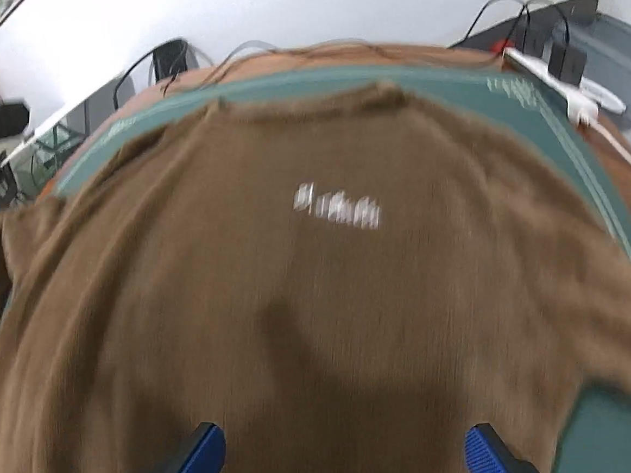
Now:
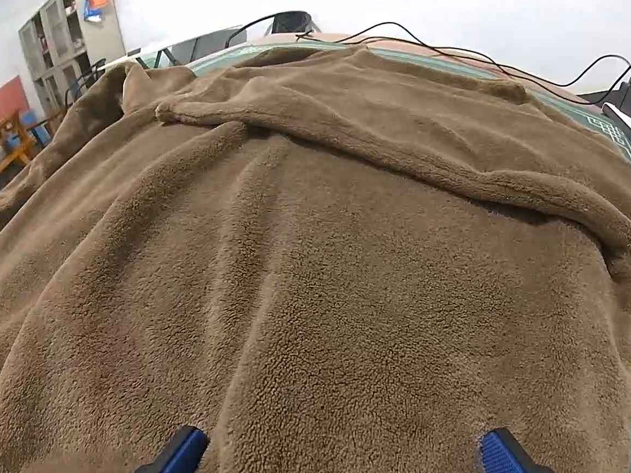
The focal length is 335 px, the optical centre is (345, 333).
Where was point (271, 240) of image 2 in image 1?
out of view
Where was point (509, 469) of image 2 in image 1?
on the gripper
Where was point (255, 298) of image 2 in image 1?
out of view
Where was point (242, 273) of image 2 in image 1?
out of view
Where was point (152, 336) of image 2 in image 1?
out of view
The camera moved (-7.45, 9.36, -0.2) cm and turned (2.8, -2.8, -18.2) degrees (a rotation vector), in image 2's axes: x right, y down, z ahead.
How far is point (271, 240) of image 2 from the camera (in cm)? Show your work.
In image 1: out of view, so can't triangulate
Depth ≈ 14.5 cm
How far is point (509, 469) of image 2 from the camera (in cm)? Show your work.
In image 1: it moves with the camera, so can't triangulate
Depth ≈ 8.2 cm
